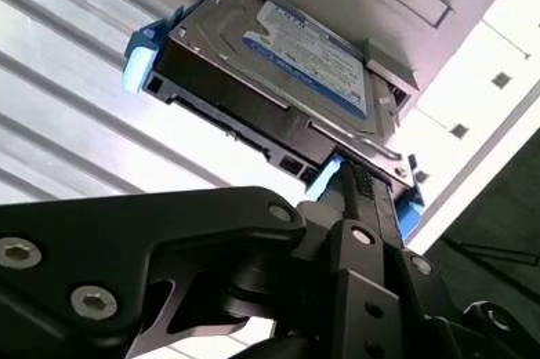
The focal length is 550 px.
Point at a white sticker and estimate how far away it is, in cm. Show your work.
Location: (296, 42)
Endpoints: (259, 19), (365, 89)
Apparent span = √((365 − 259)² + (89 − 19)²) = 127 px
True span ≈ 5.7 cm
Depth = focal length × true span / apparent span = 550 × 5.7 / 127 = 24.7 cm
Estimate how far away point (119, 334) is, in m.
0.072
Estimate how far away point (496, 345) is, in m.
0.111
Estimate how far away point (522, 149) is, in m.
1.207
